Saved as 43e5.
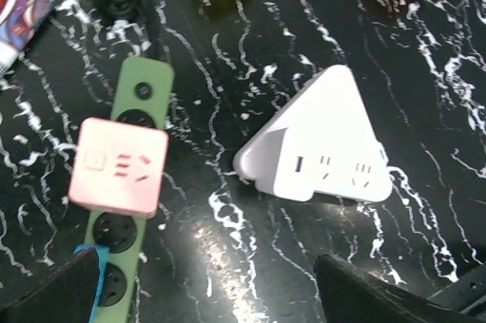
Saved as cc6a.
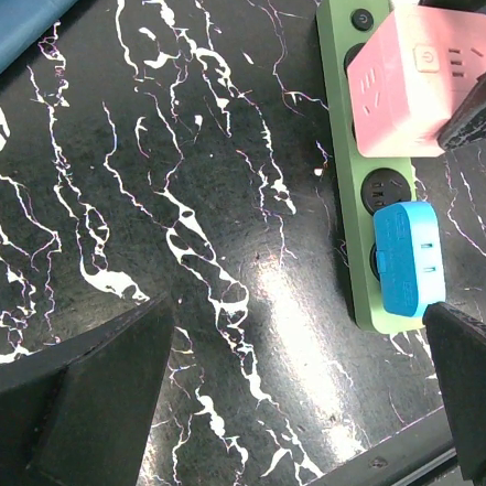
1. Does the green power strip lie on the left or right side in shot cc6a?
right
